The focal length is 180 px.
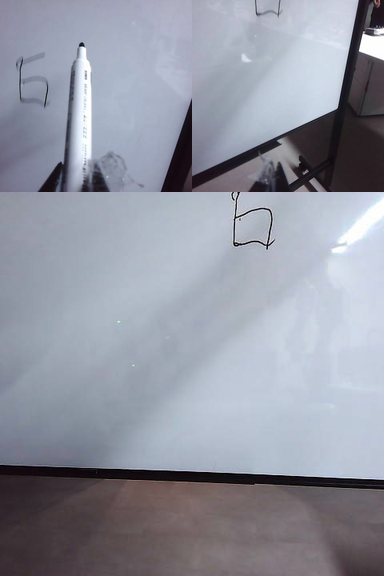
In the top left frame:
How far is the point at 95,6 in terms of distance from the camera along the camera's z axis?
0.322 m

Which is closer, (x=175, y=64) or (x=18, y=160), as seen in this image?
(x=175, y=64)

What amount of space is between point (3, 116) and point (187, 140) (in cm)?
41.8

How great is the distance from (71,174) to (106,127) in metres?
0.326

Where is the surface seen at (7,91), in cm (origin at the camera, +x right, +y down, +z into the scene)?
(-20.2, -1.0, 41.7)

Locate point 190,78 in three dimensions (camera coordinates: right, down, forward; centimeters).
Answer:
(17.3, -3.2, 33.4)

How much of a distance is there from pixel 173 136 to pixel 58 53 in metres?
0.291

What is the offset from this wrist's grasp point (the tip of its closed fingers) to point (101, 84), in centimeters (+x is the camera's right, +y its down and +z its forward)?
(2.0, -6.1, 27.4)

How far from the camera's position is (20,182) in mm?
516

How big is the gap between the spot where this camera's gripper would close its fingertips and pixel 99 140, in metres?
0.330

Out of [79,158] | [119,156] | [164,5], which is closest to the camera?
[79,158]

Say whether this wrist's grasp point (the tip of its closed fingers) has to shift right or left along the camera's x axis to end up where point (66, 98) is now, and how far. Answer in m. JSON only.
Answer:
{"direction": "left", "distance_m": 0.055}

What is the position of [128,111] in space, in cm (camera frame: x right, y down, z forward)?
(6.7, 3.2, 38.0)

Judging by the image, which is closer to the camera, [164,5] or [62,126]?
[164,5]

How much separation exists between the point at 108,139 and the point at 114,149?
0.029m

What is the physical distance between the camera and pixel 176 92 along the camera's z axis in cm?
34.8

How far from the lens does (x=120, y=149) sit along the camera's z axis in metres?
0.416

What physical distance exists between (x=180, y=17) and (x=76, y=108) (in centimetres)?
28.9

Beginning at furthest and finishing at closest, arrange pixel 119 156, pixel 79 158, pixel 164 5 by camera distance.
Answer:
1. pixel 119 156
2. pixel 164 5
3. pixel 79 158

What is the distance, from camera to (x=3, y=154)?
0.489 m

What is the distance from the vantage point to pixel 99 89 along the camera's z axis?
0.374 m

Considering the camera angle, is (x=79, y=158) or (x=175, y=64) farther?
(x=175, y=64)

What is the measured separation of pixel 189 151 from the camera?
37.1cm

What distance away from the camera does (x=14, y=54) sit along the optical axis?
0.380m

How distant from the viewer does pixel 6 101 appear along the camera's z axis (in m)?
0.427

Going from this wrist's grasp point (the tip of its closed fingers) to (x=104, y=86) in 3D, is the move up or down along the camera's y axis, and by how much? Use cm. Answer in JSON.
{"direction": "up", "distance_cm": 5.7}

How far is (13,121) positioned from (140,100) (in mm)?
305
